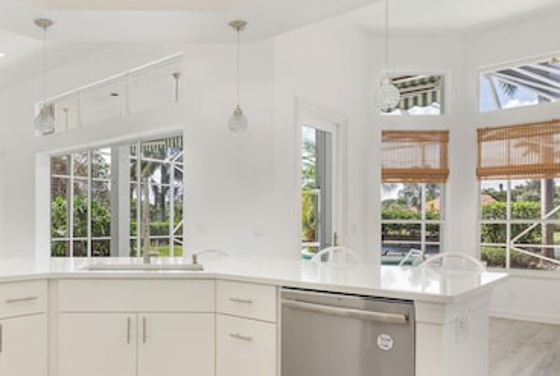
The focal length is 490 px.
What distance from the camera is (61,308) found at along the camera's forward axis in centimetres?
239

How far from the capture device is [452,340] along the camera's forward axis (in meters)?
2.00

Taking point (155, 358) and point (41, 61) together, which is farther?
point (41, 61)

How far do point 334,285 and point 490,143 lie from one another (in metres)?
5.16

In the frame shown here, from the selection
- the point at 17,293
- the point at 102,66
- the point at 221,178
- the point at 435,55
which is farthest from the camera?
the point at 435,55

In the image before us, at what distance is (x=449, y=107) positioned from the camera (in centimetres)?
683

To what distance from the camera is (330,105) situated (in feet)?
17.9

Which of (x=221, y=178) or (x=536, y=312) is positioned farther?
(x=536, y=312)

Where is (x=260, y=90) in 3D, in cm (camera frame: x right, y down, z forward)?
(-20, -89, 461)

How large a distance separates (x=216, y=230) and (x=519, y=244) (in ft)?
13.1

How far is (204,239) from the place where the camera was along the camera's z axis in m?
4.61

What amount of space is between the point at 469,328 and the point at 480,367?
0.90 feet

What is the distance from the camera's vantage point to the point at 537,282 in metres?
6.30

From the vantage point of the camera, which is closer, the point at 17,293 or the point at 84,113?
the point at 17,293

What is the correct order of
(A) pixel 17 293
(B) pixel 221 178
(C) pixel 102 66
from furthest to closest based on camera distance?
(C) pixel 102 66 > (B) pixel 221 178 > (A) pixel 17 293

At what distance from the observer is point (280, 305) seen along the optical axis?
2303 millimetres

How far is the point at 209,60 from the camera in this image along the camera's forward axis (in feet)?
15.5

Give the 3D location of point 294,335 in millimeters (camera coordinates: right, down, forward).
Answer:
(58, 677, 2240)

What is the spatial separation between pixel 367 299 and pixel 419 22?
4.95m

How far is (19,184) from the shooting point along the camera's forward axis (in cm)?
653

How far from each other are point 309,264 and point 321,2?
1512mm

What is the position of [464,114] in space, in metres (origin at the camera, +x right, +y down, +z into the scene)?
(2.30, -0.91, 6.79)

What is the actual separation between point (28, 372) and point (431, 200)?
5.56 meters
